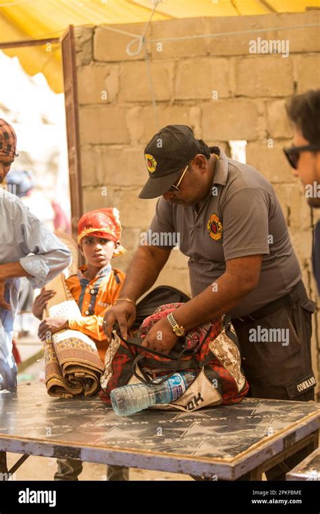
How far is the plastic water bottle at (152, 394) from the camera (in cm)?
284.6
